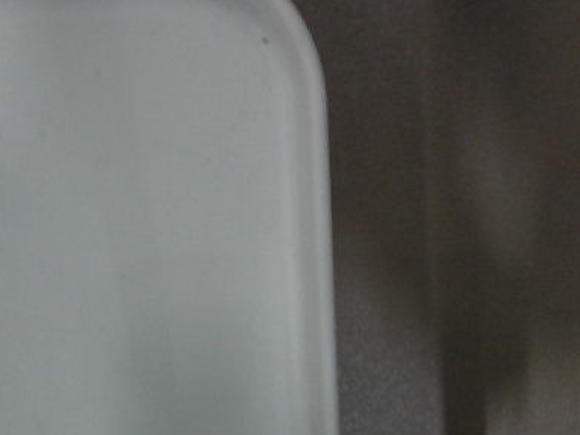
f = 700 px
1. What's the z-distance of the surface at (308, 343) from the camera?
approx. 15.7 cm
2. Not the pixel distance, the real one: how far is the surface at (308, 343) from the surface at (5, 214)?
approx. 7.1 cm
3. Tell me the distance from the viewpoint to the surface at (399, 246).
approx. 15.3 cm
